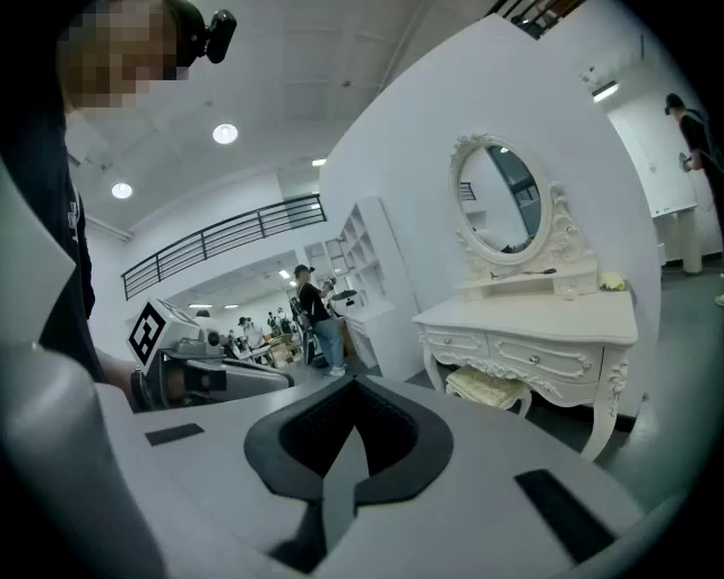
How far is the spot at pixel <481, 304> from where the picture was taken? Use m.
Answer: Close to 0.790 m.
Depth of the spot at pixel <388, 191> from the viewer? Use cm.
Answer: I'd estimate 150.0 cm.
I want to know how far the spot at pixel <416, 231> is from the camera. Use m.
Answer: The camera is 1.356 m from the spot at pixel <416, 231>.
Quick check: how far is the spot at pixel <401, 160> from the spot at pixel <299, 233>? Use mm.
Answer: Roughly 2800 mm.
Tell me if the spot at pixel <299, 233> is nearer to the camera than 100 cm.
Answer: no
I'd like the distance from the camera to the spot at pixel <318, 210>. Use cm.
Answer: Its depth is about 370.5 cm.
